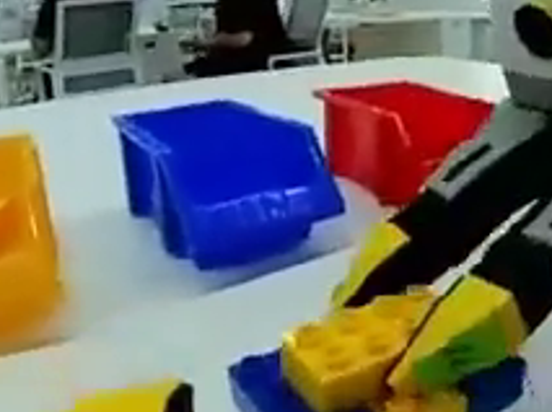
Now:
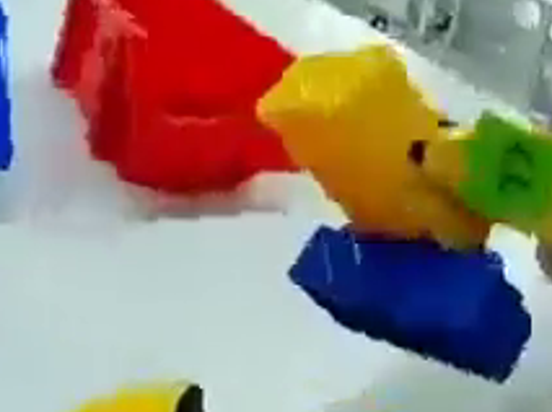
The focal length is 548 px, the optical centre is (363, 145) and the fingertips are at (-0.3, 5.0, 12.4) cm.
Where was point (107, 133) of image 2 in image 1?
[390, 180]
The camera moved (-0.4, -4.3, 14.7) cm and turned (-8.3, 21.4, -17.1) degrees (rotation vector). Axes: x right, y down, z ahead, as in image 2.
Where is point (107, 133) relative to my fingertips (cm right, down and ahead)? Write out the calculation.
In image 1: (390, 180)
Lens distortion: too large to triangulate
Estimated depth ~ 26.7 cm
Right of the camera ~ -13.5 cm
Down from the camera ~ -0.6 cm
From the fingertips = (right, down, depth) - fingertips = (-13.5, -0.6, 26.7) - (-0.3, 5.0, 12.4) = (-13.2, -5.6, 14.3) cm
Between the fingers? no
